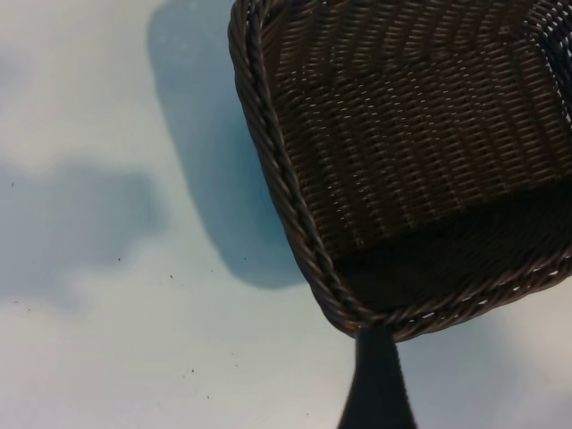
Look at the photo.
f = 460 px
Which sits further from the lens, the spot at pixel (33, 280) or the spot at pixel (326, 180)? Answer in JSON.
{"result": "spot at pixel (326, 180)"}
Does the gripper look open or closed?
It looks closed.
How far would I have to move to get from the basket located at (295, 206) to the spot located at (108, 313) in a straight line, in millimetres? Answer in JSON.
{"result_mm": 158}
Estimate the camera's range to the basket located at (295, 206). (Unit: millimetres) Answer in JSON.
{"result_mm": 255}
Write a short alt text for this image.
A dark wicker basket on a speckled white surface, seen from above.
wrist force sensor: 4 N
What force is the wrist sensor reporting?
4 N
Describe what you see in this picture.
An empty dark brown woven basket sits on a white surface marked with small dark specks, with shadows around it and a dark, blurry gripper at the bottom edge.
